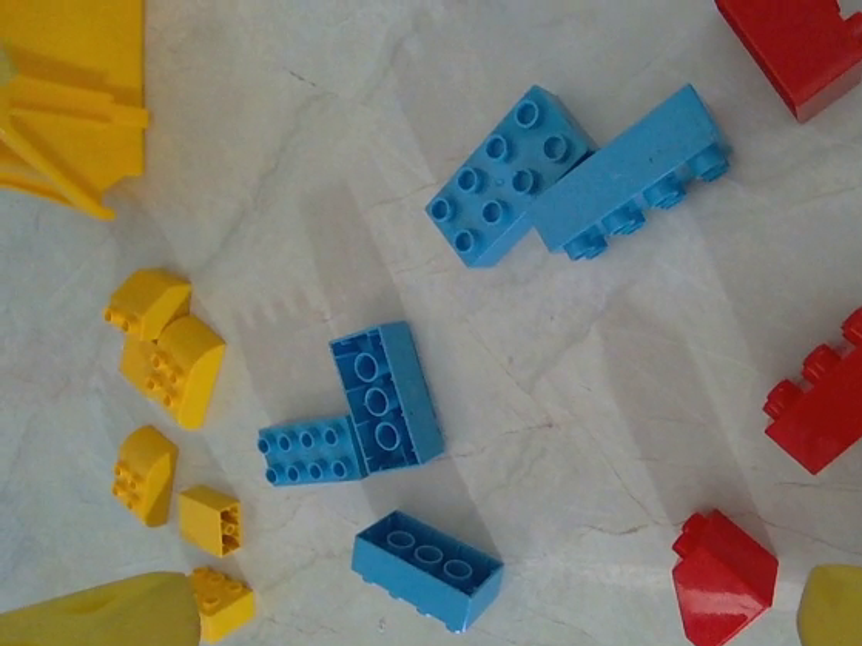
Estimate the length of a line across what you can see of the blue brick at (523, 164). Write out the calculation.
Actual size ≈ 6.3 cm
Opposite edges: (452, 246), (568, 114)
Size in the image = √((568 - 452)² + (246 - 114)²) = 176 px
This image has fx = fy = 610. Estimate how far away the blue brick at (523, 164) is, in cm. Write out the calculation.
Distance from the camera = focal length · actual size / size in the image = 610 · 6.3 / 176 = 21.8 cm
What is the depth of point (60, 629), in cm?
7.2
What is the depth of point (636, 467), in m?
0.240
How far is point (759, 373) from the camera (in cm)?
21.1
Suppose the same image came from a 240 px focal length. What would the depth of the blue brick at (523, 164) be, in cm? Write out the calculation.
Distance from the camera = focal length · actual size / size in the image = 240 · 6.3 / 176 = 8.6 cm
